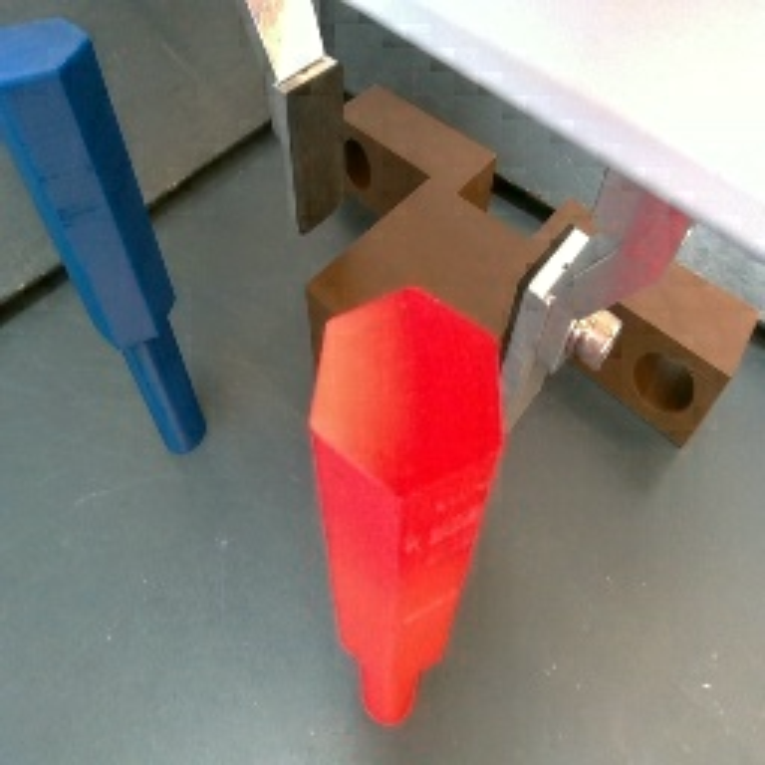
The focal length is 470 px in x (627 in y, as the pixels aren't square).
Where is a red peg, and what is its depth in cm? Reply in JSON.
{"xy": [407, 422], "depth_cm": 4.9}
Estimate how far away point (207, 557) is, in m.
0.147
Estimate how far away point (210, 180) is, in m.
0.247
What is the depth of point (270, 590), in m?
0.142
